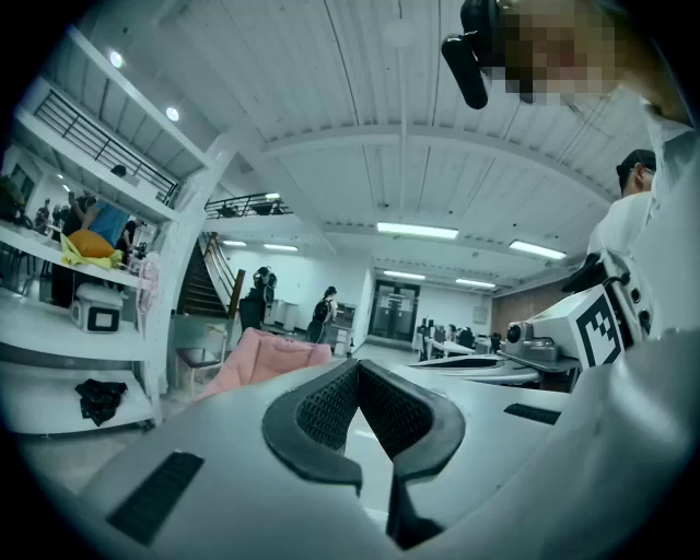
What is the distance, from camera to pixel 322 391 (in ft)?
0.224

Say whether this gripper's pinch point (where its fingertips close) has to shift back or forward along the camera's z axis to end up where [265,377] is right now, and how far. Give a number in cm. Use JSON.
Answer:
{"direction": "forward", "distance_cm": 80.2}

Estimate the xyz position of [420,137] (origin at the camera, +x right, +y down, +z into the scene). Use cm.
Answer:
(59.9, -125.0, 114.7)

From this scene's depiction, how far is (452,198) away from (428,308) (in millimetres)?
3366

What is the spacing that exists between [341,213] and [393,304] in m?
3.076

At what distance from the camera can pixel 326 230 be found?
3458 mm

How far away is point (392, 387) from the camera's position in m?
0.072

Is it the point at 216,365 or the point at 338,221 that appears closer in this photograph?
the point at 216,365

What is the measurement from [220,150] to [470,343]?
5.167m

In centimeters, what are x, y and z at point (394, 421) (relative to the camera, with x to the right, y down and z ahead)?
(2.1, 7.3, 6.7)

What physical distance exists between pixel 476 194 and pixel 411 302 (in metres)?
3.495

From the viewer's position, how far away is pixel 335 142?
1.403 meters

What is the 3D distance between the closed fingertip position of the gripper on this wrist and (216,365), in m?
1.753

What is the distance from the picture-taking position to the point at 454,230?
208.9cm

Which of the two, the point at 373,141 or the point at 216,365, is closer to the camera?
the point at 216,365

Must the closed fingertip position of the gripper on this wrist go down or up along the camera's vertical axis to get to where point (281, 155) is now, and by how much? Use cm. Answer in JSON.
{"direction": "up", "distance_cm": 165.7}

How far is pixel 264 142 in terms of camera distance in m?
1.571

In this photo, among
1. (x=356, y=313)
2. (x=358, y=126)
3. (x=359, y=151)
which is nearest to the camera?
(x=358, y=126)

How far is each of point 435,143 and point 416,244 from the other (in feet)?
8.133

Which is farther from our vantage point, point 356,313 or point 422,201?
point 356,313

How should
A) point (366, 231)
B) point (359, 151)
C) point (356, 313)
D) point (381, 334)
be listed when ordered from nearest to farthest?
point (359, 151)
point (366, 231)
point (356, 313)
point (381, 334)

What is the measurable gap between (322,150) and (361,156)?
47.8 centimetres

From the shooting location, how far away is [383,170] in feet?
6.015

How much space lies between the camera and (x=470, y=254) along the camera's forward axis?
328.8cm

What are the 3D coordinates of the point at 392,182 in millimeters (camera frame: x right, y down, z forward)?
(522, -1279, 1999)

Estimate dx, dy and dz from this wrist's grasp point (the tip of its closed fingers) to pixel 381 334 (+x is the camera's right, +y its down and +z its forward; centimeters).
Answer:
(84.1, 163.1, 467.9)

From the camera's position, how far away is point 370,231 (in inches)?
127.28
